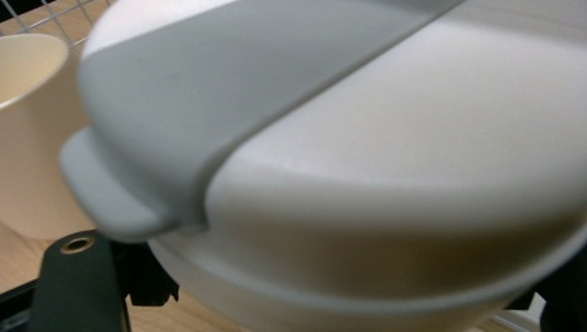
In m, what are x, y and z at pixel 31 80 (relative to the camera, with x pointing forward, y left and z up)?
(0.170, 0.149, 0.048)

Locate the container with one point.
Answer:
[386, 172]

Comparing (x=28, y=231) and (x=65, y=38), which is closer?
(x=28, y=231)

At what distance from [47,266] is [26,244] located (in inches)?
6.34

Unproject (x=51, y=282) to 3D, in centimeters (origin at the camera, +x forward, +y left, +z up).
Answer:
(6.2, 5.0, -2.4)

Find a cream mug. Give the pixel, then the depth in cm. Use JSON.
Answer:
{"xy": [26, 139], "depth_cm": 13.2}

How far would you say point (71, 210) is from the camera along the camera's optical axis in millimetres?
165

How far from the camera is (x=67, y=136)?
0.477ft

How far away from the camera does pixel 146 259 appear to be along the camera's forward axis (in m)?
0.077

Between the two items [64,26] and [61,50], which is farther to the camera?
[64,26]

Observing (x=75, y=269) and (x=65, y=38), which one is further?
(x=65, y=38)

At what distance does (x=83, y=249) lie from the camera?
71mm

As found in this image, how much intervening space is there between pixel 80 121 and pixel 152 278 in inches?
4.39

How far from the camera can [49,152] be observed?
0.141 meters

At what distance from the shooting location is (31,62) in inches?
6.51

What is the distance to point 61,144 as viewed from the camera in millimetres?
145

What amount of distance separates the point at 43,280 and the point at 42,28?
0.456 m

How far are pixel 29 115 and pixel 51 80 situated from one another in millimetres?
18

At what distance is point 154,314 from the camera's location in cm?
15.2
